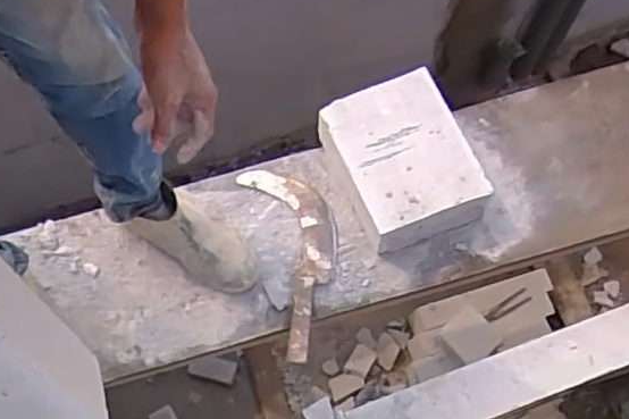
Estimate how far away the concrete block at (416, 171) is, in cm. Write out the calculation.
Endpoints: (363, 89), (441, 233)
Actual span ≈ 27.4 cm
Span in the image = √((441 - 363)² + (233 - 89)²) = 164 px
Focal length ≈ 690 px
Distance from the camera = focal length · actual span / span in the image = 690 · 27.4 / 164 = 115.3 cm
